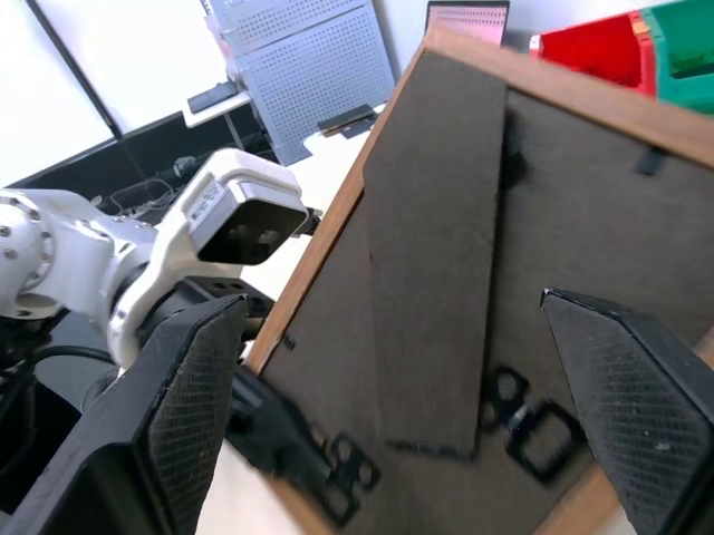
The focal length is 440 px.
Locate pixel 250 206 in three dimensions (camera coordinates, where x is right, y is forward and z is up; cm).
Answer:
(-4.0, 17.6, 2.4)

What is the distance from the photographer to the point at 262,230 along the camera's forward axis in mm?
195

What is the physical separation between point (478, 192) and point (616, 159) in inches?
1.68

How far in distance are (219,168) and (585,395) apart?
149mm

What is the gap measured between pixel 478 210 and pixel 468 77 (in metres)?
0.05

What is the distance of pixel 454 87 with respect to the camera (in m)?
0.17

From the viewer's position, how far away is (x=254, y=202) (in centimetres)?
17.6

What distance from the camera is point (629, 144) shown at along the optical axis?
132mm

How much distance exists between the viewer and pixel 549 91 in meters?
0.15

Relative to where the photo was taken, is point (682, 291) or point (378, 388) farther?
point (378, 388)

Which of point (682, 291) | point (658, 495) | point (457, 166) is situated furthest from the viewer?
point (457, 166)

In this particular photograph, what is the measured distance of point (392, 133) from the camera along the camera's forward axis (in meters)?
0.18

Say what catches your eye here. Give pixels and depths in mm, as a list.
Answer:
- fold-out stand [434, 255]: 162 mm

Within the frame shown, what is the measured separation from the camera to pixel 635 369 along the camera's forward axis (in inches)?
2.79

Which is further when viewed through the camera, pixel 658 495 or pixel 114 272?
pixel 114 272

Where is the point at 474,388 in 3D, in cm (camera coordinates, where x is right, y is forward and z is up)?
(4.2, 14.9, -4.1)

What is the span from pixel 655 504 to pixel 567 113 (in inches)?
4.77

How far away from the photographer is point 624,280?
125 millimetres
